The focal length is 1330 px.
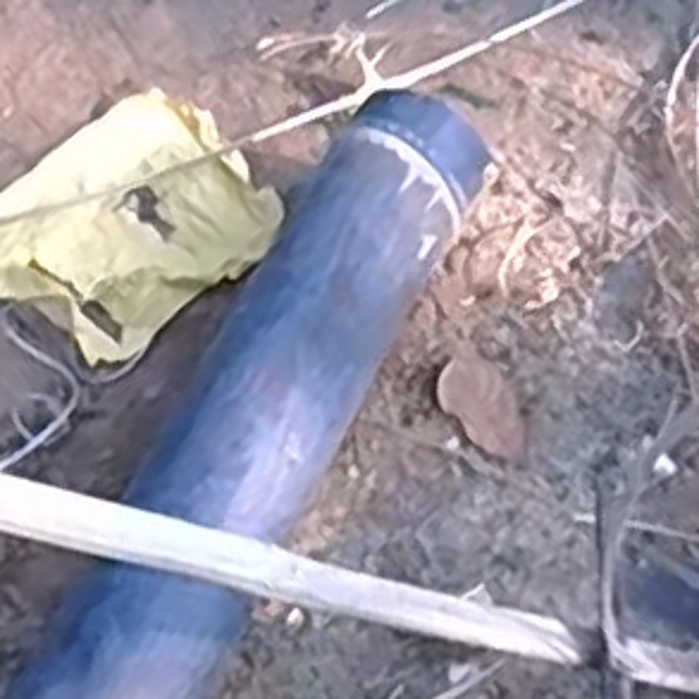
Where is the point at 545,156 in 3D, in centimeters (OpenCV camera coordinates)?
(13.4, -13.3, 90.5)

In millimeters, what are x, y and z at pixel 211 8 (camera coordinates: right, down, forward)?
(-102, -253, 984)

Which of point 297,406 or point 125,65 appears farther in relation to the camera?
point 125,65

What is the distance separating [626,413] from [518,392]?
2.62 inches

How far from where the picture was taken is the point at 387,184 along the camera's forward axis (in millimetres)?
781

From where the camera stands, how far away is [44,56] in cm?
97.3

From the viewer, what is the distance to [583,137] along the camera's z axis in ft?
2.990

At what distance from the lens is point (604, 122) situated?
91.7 cm

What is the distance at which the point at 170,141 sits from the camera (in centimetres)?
91.4

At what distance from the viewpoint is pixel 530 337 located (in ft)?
2.734

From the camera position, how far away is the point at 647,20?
960 mm

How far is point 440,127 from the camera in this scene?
2.643 feet

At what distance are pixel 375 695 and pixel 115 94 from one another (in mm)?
464

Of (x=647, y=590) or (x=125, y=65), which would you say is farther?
(x=125, y=65)

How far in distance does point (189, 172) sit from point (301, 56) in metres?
0.124

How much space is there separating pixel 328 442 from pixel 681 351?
0.772 ft

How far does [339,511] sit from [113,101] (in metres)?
0.353

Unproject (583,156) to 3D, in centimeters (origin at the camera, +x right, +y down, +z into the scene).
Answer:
(16.0, -13.2, 90.1)

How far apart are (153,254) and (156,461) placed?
21.4cm
